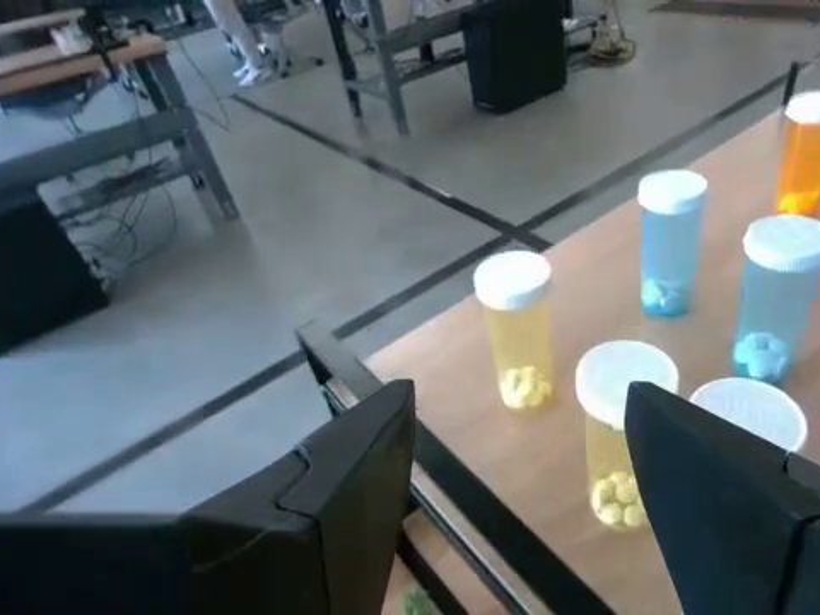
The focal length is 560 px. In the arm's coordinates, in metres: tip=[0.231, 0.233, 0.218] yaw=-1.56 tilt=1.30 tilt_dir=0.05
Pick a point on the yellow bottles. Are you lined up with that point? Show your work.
Yellow bottles: pixel (515, 328)
Going straight down, the gripper lands at: (551, 562)
Gap right in the picture ~ -0.004 m
Gap up in the picture ~ 0.081 m
Picture right, in the arm's axes = (cos(yaw), sin(yaw)) = (cos(-1.56), sin(-1.56)) = (0.011, -1.000)
Picture up, in the arm's axes = (-sin(yaw), cos(yaw)) = (1.000, 0.011)
Move = gap right * picture right + gap up * picture up = -0.004 * (0.011, -1.000) + 0.081 * (1.000, 0.011) = (0.081, 0.005) m
Goal = tip + move = (0.231, 0.233) + (0.081, 0.005) = (0.312, 0.238) m
Distance to move = sqrt(0.081**2 + 0.005**2) = 0.081 m
Lined up (within 0.02 m)? 0.081 >= 0.02, so no
